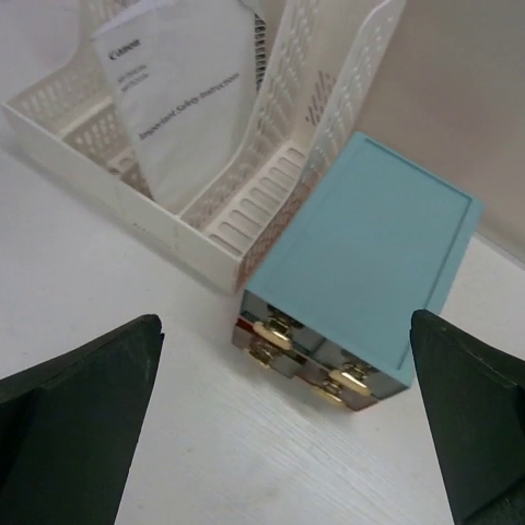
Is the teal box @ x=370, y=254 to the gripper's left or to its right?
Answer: right
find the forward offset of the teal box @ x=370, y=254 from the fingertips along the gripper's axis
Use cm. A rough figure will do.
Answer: 19 centimeters
